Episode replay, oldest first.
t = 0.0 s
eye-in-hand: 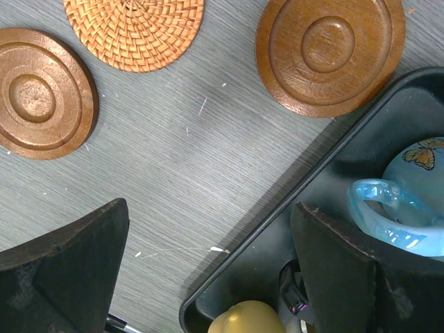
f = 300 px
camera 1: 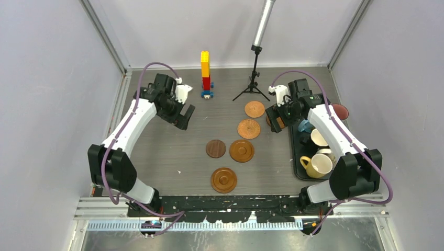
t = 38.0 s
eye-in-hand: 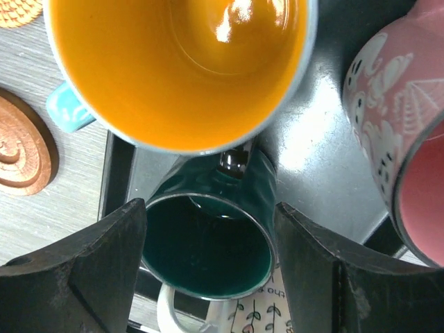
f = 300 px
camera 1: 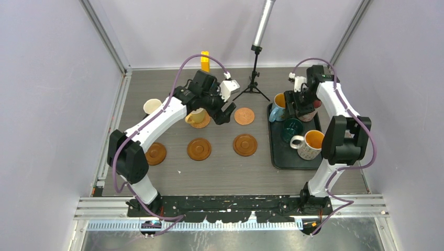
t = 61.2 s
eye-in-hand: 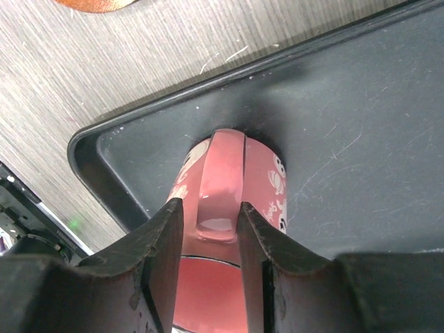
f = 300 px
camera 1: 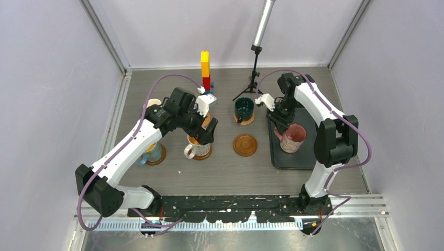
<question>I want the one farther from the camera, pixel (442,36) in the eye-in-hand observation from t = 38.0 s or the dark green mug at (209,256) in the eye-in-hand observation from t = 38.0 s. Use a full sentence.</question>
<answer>As for pixel (442,36) in the eye-in-hand observation from t = 38.0 s and the dark green mug at (209,256) in the eye-in-hand observation from t = 38.0 s, the farther away is the dark green mug at (209,256) in the eye-in-hand observation from t = 38.0 s.</answer>
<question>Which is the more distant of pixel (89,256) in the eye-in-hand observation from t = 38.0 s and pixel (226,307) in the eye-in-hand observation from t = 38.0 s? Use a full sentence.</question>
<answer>Between pixel (89,256) in the eye-in-hand observation from t = 38.0 s and pixel (226,307) in the eye-in-hand observation from t = 38.0 s, the more distant from the lens is pixel (226,307) in the eye-in-hand observation from t = 38.0 s.</answer>
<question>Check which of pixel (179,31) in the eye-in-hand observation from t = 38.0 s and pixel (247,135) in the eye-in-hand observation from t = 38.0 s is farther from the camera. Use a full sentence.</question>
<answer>From the camera's viewpoint, the farther of pixel (179,31) in the eye-in-hand observation from t = 38.0 s and pixel (247,135) in the eye-in-hand observation from t = 38.0 s is pixel (179,31) in the eye-in-hand observation from t = 38.0 s.</answer>
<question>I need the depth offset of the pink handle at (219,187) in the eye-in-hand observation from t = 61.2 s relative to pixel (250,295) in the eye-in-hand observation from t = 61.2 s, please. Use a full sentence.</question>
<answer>Seen from the camera, the pink handle at (219,187) in the eye-in-hand observation from t = 61.2 s lies further off than pixel (250,295) in the eye-in-hand observation from t = 61.2 s by about 65 mm.</answer>
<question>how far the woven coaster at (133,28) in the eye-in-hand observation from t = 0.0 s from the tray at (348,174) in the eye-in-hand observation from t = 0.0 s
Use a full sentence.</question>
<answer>The straight-line distance between the woven coaster at (133,28) in the eye-in-hand observation from t = 0.0 s and the tray at (348,174) in the eye-in-hand observation from t = 0.0 s is 220 mm.</answer>
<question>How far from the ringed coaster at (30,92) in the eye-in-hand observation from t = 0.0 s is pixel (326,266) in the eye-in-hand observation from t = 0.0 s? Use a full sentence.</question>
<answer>The real-world distance between pixel (326,266) in the eye-in-hand observation from t = 0.0 s and the ringed coaster at (30,92) in the eye-in-hand observation from t = 0.0 s is approximately 265 mm.</answer>
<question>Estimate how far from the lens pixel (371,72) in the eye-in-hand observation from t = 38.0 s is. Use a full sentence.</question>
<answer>The z-distance from the camera to pixel (371,72) in the eye-in-hand observation from t = 38.0 s is 143 mm.</answer>
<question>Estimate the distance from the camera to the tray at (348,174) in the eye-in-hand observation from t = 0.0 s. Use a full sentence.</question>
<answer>The z-distance from the camera to the tray at (348,174) in the eye-in-hand observation from t = 0.0 s is 274 mm.</answer>
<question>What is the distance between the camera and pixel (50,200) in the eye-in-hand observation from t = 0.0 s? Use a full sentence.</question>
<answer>From where the picture was taken, pixel (50,200) in the eye-in-hand observation from t = 0.0 s is about 294 mm away.</answer>
